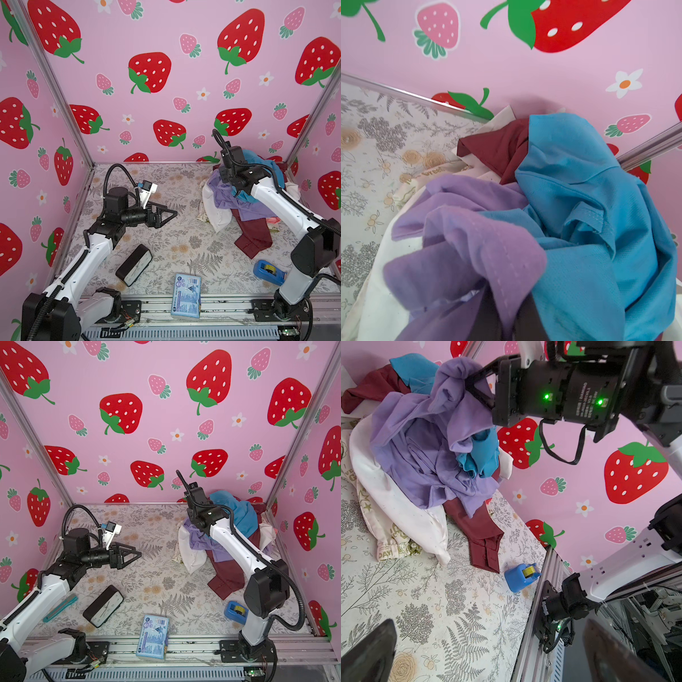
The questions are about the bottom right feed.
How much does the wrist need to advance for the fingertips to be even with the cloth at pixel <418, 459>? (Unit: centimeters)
About 29.1 cm
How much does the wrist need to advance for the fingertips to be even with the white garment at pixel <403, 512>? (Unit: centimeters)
About 23.5 cm
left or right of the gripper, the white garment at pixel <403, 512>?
Left
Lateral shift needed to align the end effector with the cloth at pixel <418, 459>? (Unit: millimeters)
Left: 129 mm
